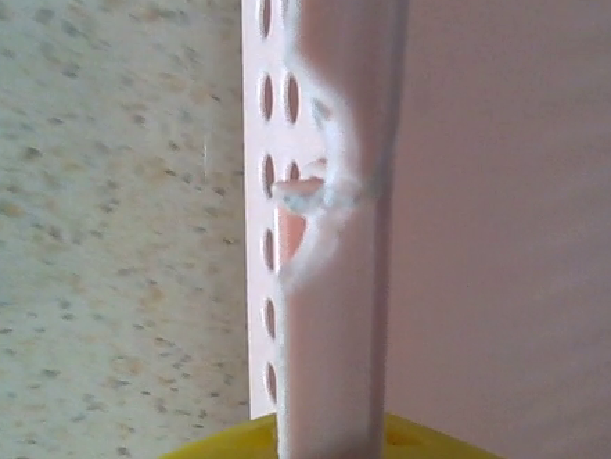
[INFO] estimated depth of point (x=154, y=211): 5.5 inches
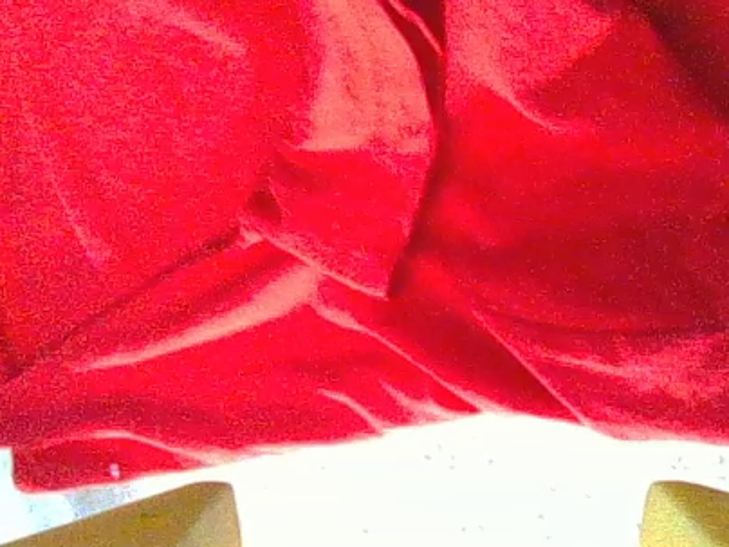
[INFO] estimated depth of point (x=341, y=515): 13.8 inches
